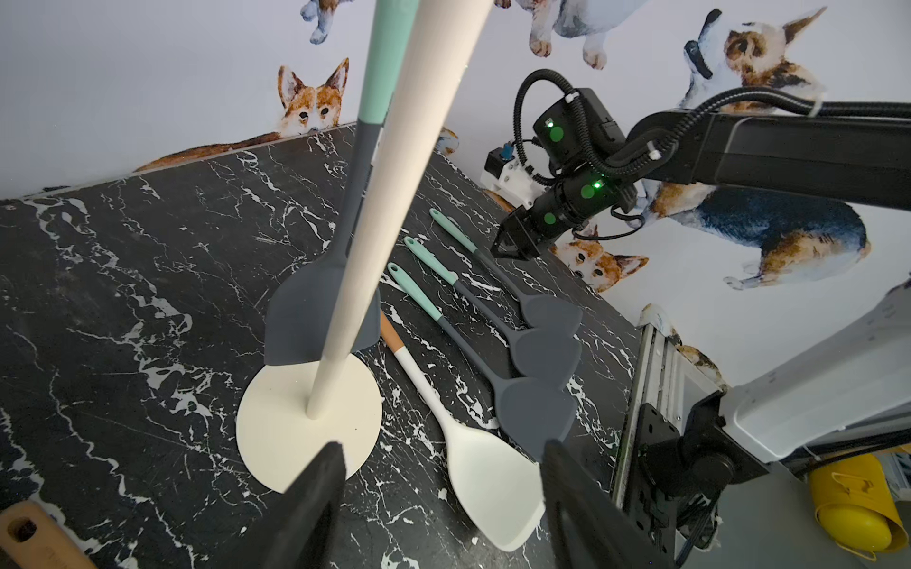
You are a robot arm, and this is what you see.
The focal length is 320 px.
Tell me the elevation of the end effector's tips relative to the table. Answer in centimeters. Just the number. 26.8
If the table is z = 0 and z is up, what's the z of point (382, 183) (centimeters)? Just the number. 28.9
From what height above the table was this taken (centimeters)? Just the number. 36.5
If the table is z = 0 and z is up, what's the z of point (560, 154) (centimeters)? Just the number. 23.7
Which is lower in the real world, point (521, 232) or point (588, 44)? point (521, 232)
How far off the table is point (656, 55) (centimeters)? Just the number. 33.0
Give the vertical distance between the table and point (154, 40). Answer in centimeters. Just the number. 12.7
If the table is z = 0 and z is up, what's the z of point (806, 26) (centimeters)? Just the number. 43.2
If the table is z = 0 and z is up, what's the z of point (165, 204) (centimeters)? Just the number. 0.0
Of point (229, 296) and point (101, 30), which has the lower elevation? point (229, 296)
